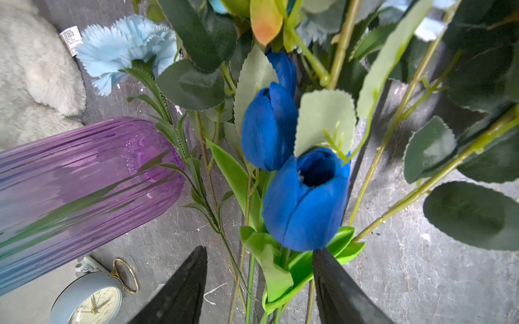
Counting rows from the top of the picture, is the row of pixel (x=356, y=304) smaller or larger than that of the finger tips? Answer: larger
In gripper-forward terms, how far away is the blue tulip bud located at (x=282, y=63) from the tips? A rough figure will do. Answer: 0.06 meters
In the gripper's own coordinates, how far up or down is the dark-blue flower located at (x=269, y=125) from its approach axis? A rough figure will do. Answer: up: 0.06 meters
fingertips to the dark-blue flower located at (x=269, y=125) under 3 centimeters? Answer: no
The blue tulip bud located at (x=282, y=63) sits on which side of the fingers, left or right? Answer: right
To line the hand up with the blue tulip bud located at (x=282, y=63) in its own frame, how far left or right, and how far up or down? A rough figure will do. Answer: right: 0.01 meters, then up: 0.08 meters
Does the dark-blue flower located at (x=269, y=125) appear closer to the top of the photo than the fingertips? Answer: yes
